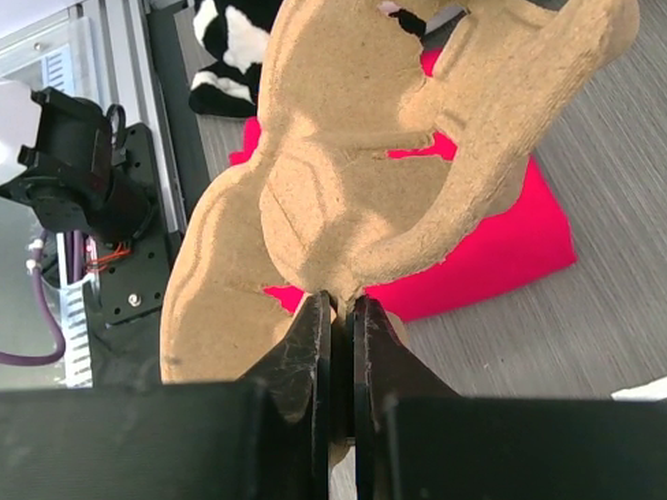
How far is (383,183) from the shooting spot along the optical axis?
0.138 metres

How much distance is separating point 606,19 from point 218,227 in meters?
0.119

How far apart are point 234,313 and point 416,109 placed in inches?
3.42

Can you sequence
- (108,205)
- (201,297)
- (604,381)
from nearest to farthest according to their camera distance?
(201,297) → (604,381) → (108,205)

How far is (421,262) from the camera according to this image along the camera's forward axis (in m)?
0.109

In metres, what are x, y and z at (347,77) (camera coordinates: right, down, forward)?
(0.004, -0.052, 0.160)

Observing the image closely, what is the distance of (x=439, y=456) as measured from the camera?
0.038 meters

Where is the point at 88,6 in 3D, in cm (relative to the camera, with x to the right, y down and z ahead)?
(-29.3, -29.2, 64.7)

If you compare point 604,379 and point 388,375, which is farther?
point 604,379

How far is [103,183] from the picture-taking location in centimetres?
41.5

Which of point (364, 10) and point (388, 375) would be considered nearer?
point (388, 375)

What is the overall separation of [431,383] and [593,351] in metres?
0.333

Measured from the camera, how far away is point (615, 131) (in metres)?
0.416

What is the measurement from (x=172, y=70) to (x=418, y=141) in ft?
1.627

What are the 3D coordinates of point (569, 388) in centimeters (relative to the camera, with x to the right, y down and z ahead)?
(16.5, 9.7, 36.5)

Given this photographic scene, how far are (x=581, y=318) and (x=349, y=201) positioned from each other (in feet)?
1.013

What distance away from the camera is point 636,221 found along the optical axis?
0.389 meters

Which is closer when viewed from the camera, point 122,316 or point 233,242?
point 233,242

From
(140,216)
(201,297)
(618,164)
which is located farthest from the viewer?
(140,216)

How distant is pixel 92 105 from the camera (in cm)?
42.0

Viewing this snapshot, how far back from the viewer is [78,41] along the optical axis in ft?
2.060

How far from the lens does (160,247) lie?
0.488 metres

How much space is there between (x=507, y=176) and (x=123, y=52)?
0.606 m
